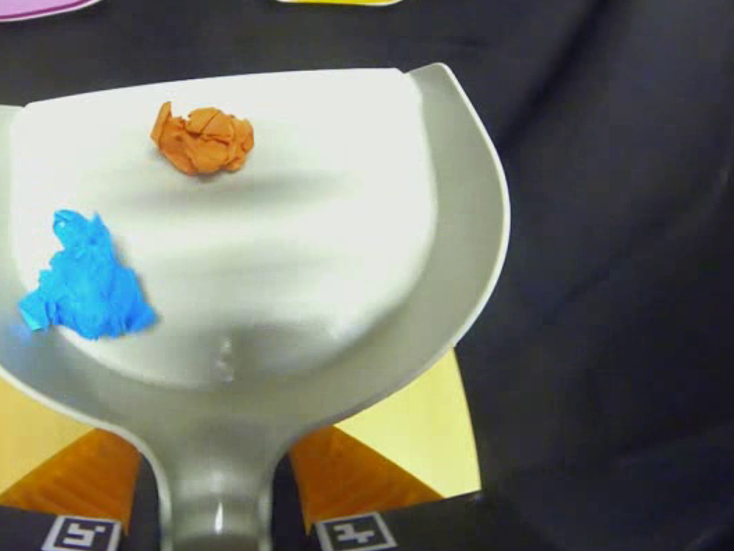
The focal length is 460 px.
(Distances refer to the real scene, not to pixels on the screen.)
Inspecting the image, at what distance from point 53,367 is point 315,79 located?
160 millimetres

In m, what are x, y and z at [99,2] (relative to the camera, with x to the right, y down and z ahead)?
(-0.201, -0.255, 0.248)

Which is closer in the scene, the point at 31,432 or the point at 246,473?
the point at 246,473

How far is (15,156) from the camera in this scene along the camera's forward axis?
136mm

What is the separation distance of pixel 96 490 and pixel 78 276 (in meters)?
0.094

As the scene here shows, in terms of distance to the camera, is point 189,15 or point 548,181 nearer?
point 189,15

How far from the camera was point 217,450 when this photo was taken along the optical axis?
0.111m

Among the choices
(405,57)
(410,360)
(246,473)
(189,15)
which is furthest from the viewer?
(405,57)

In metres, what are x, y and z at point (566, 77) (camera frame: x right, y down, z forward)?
(0.258, -0.237, 0.439)

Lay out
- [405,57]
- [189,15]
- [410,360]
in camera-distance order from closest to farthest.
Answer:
1. [410,360]
2. [189,15]
3. [405,57]

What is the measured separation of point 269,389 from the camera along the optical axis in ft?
0.470

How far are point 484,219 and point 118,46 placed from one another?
0.368 meters

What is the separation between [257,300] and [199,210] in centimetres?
4.5

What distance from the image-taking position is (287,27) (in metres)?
0.326

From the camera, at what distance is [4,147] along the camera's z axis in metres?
0.131

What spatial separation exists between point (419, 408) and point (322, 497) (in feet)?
1.113

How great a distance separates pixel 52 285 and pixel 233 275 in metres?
0.071

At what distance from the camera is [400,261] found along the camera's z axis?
166 mm

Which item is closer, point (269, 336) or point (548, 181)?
point (269, 336)

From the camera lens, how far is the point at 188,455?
10.6 cm

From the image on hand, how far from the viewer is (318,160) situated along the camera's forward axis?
167mm

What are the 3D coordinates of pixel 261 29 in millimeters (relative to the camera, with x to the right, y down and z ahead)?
(-77, -239, 322)

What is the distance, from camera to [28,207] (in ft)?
0.454
